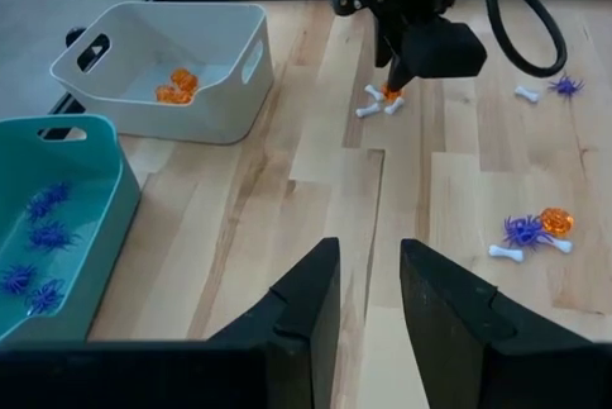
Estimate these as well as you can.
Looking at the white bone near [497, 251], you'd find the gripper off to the left in this shot.
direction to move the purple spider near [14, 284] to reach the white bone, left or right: right
